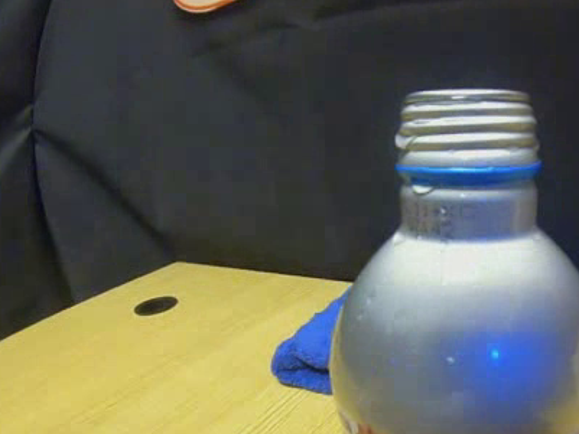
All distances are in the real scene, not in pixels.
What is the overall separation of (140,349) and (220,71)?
1.097 feet

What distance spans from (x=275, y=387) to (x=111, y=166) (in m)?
0.54

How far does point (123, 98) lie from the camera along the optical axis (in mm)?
648

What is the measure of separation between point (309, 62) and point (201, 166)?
0.22 m

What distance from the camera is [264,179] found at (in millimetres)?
512

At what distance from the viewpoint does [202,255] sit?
2.109ft

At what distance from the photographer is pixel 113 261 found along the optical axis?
775 mm

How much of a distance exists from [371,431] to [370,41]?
14.58 inches

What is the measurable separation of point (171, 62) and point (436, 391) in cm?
59.2

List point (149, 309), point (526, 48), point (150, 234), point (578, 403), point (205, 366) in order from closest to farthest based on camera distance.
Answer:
1. point (578, 403)
2. point (526, 48)
3. point (205, 366)
4. point (149, 309)
5. point (150, 234)

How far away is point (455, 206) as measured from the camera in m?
0.07

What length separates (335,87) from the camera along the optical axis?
1.348 ft

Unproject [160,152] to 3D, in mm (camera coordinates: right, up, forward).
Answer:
(-183, 105, 622)

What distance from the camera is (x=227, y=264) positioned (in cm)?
61.3

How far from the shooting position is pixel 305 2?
404 millimetres

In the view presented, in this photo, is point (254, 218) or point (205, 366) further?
point (254, 218)

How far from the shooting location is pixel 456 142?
0.243ft

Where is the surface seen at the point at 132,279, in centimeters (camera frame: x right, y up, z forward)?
(-27.7, -10.2, 76.2)

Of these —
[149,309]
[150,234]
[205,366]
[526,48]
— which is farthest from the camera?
[150,234]

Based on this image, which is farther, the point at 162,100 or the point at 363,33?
the point at 162,100

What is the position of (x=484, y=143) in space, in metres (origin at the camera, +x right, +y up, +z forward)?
(0.031, 0.015, 0.072)

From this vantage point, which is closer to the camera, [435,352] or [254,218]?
[435,352]

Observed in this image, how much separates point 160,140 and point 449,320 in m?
0.60
